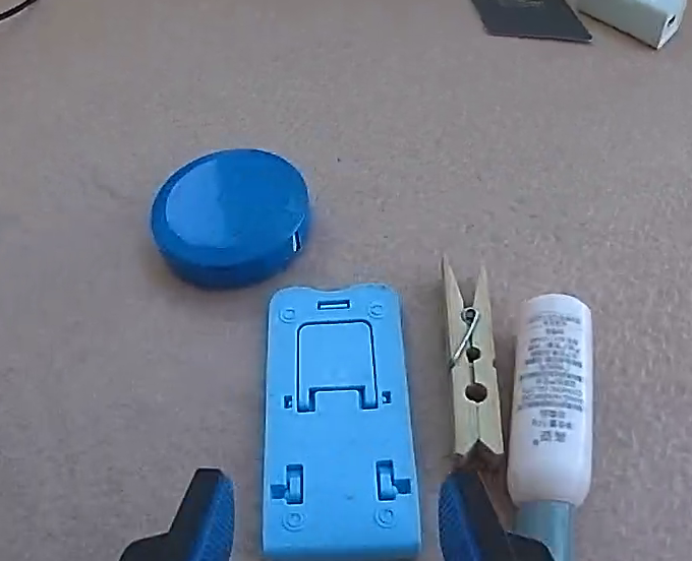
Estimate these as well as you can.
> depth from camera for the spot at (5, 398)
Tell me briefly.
Roughly 166 mm.
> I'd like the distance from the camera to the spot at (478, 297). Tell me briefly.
Around 168 mm.
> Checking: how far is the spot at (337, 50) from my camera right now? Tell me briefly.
About 259 mm.
